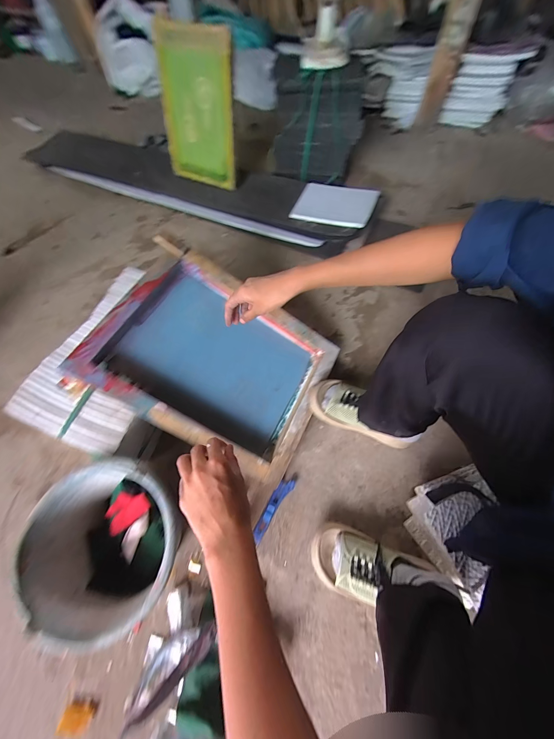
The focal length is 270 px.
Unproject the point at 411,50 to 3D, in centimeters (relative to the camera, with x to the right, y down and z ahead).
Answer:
(59.3, -140.5, 119.8)

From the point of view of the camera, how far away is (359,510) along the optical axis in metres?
0.549

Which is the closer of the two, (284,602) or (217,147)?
(284,602)

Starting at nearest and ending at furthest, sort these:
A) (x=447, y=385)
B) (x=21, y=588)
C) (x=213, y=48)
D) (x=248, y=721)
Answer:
(x=248, y=721), (x=447, y=385), (x=21, y=588), (x=213, y=48)

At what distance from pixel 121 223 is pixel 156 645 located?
1254 mm

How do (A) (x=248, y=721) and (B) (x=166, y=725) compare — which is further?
(B) (x=166, y=725)

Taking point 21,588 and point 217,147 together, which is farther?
point 217,147

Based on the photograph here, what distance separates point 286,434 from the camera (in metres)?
0.593

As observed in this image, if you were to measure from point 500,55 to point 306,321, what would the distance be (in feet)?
5.201

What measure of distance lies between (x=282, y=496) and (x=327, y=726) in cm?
33.1

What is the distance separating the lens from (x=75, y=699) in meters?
0.447

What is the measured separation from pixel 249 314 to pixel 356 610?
1.804ft

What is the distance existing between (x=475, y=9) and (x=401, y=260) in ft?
5.559

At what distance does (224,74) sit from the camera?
2.578 ft

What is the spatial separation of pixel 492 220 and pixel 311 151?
995mm

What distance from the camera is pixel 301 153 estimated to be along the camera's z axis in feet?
3.403

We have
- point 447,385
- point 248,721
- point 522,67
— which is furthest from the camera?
point 522,67

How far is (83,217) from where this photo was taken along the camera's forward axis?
1067 mm

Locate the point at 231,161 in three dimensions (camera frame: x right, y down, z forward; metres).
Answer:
(-0.157, -0.718, 0.938)

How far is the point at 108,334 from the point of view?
53.2cm

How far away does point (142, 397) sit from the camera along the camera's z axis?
0.515 metres

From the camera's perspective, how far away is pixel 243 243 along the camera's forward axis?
3.074ft

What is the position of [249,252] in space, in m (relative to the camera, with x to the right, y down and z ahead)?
(-0.096, -0.409, 0.947)
